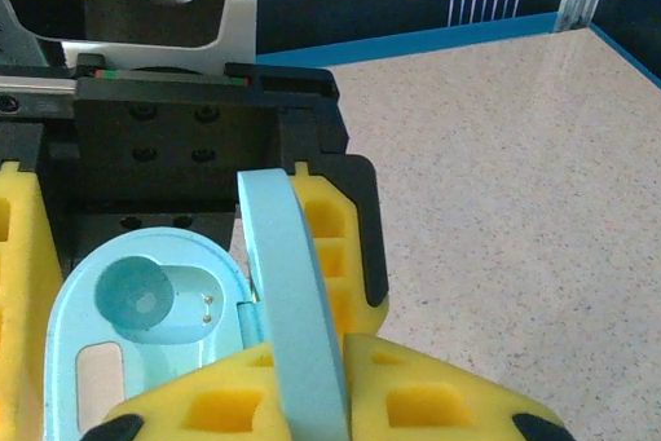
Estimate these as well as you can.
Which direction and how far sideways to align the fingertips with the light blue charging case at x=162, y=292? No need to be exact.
3 centimetres to the left.
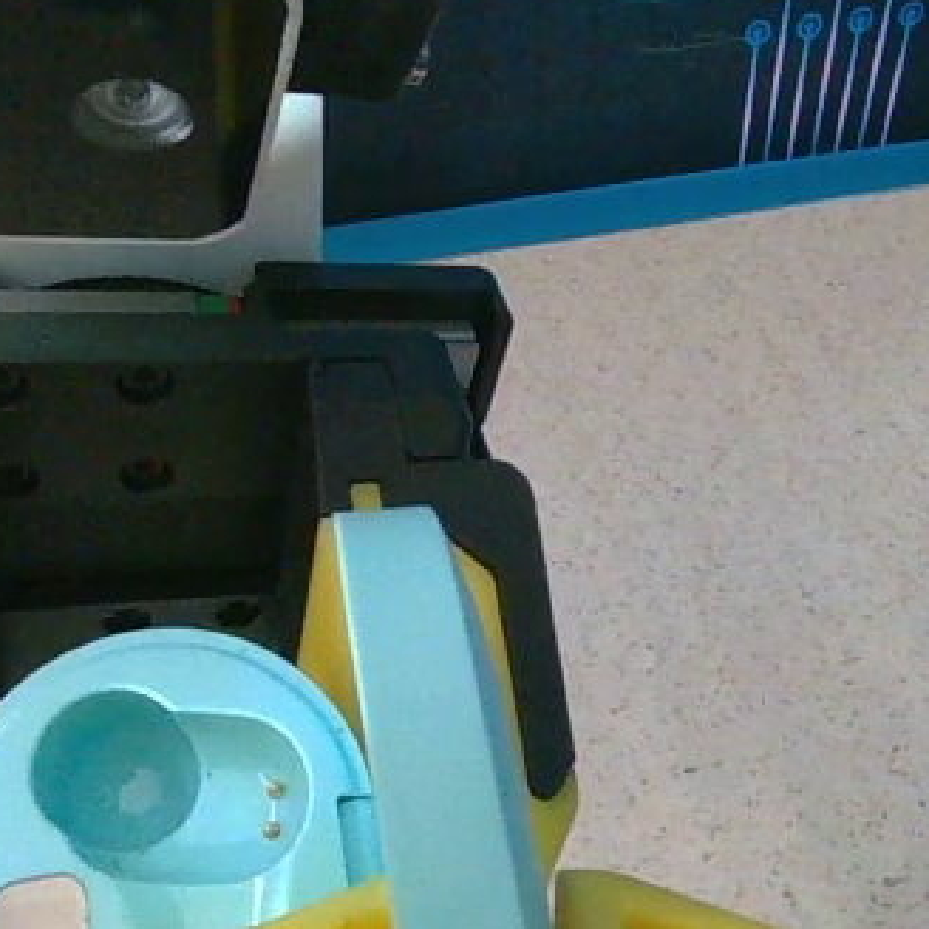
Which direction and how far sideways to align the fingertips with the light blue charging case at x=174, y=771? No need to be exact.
3 centimetres to the left.
